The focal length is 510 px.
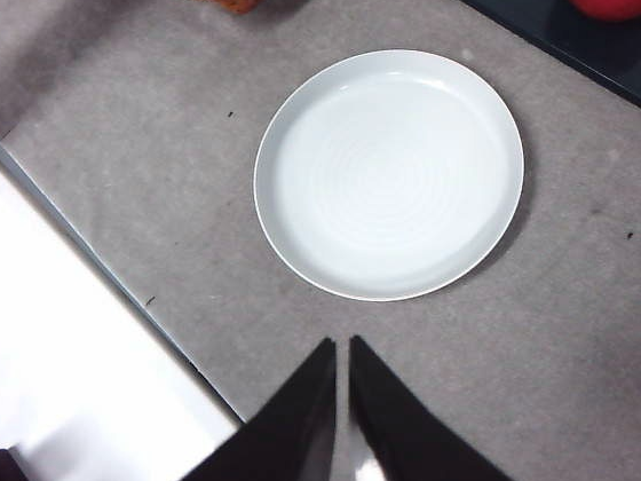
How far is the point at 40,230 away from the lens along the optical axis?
435mm

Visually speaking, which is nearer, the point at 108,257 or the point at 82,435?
the point at 82,435

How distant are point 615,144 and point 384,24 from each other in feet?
0.636

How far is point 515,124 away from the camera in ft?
1.165

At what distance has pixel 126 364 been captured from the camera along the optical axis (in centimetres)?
38.2

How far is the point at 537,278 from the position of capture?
1.064 feet

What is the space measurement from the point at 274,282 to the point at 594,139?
23.9 cm

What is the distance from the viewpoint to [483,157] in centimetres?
35.1

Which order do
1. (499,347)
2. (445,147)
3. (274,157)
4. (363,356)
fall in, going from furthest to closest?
(274,157) → (445,147) → (499,347) → (363,356)

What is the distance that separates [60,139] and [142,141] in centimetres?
8.1

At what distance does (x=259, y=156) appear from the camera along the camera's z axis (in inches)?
14.98

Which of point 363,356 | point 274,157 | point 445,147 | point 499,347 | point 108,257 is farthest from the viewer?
point 108,257

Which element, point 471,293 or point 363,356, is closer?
point 363,356

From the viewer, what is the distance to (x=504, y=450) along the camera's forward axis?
0.997 ft

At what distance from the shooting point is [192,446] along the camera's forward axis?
353mm

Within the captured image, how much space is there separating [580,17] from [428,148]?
143mm

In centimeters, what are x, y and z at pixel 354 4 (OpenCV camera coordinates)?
(2.8, -19.3, 41.8)

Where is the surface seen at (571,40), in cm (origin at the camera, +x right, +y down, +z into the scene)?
(17.7, -14.1, 35.7)

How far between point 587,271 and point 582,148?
84mm

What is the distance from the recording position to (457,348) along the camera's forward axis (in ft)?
1.069

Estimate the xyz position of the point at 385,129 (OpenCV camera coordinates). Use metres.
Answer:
(0.048, -0.081, 0.376)

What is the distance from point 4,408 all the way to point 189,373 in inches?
5.93

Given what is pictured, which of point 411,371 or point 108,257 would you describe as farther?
point 108,257
